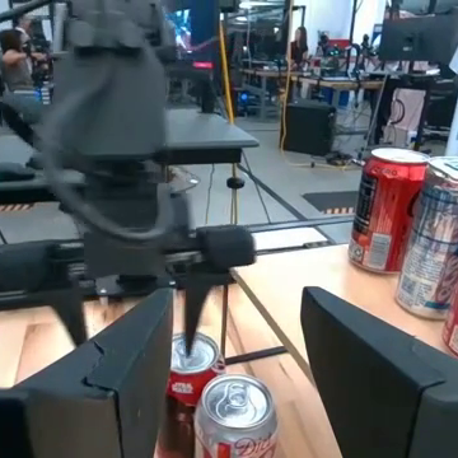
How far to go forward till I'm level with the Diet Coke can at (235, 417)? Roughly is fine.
About 14 centimetres
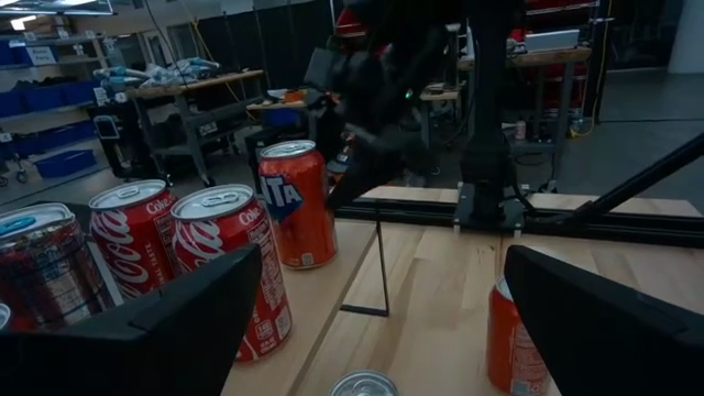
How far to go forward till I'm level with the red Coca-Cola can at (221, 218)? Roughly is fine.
About 12 centimetres
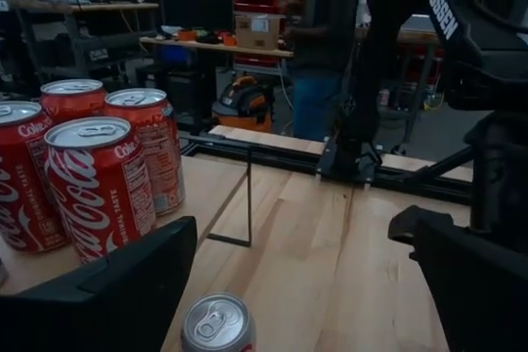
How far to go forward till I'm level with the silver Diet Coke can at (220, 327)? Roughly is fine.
About 11 centimetres
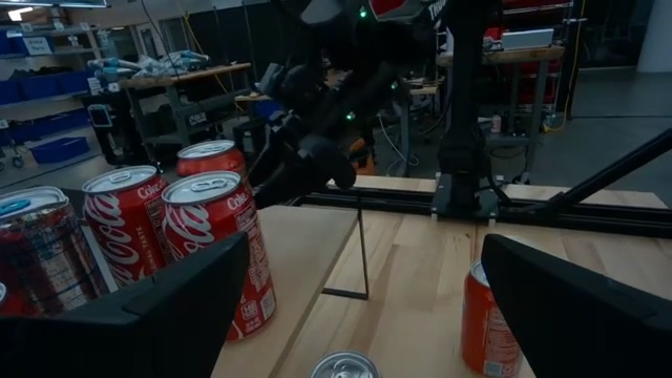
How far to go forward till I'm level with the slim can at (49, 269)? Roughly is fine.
About 9 centimetres
